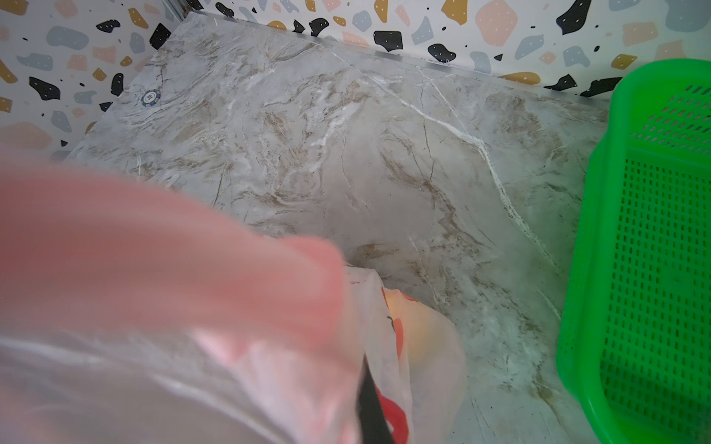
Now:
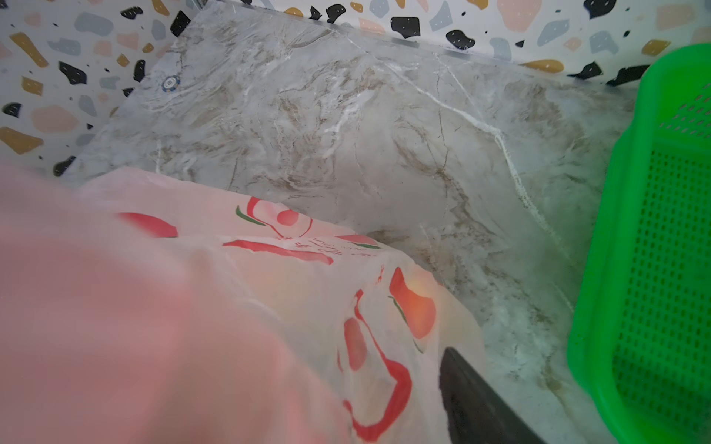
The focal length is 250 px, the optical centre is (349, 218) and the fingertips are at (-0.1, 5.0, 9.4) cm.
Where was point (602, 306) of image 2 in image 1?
[588, 317]
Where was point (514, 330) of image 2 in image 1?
[505, 340]
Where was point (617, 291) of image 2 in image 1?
[601, 299]
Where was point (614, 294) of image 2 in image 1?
[598, 303]
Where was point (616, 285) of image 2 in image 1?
[599, 293]
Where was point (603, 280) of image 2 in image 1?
[588, 290]
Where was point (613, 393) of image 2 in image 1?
[601, 398]
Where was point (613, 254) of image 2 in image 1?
[596, 264]
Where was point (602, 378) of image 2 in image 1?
[589, 385]
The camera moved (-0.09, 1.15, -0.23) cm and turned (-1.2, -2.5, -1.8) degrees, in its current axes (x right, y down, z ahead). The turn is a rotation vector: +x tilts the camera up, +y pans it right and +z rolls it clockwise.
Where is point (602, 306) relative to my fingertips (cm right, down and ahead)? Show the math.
Same point in image 1: (588, 317)
Lens distortion: small
Without the rotation = (588, 317) rotated by (1.2, 2.5, 1.8) degrees = (604, 323)
Shift in y = 323 − 306 = 17 px
Pixels from centre = 323 − 218 = 105 px
Depth = (focal length × move down − pixels from centre × move ahead) ÷ shift = (250 × 1.15 − 105 × (-0.23)) ÷ 17 = (287.5 − (-24.15)) ÷ 17 = 311.65 ÷ 17 = 18.3 cm
Right of the camera ≈ 18.6 cm
Down from the camera ≈ 6.1 cm
From the fingertips = (right, down, depth) − fingertips = (18.6, 6.1, 18.3) − (-0.1, 5.0, 9.4) = (18.7, 1.1, 8.9) cm
Between the fingers? no
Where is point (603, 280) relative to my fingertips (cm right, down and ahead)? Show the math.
Same point in image 1: (588, 290)
Lens distortion: small
Without the rotation = (588, 290) rotated by (1.2, 2.5, 1.8) degrees = (606, 295)
Shift in y = 295 − 280 = 15 px
Pixels from centre = 295 − 218 = 77 px
Depth = (focal length × move down − pixels from centre × move ahead) ÷ shift = (250 × 1.15 − 77 × (-0.23)) ÷ 15 = (287.5 − (-17.71)) ÷ 15 = 305.21 ÷ 15 = 20.3 cm
Right of the camera ≈ 20.7 cm
Down from the camera ≈ 4.7 cm
From the fingertips = (right, down, depth) − fingertips = (20.7, 4.7, 20.3) − (-0.1, 5.0, 9.4) = (20.8, -0.3, 10.9) cm
Between the fingers? no
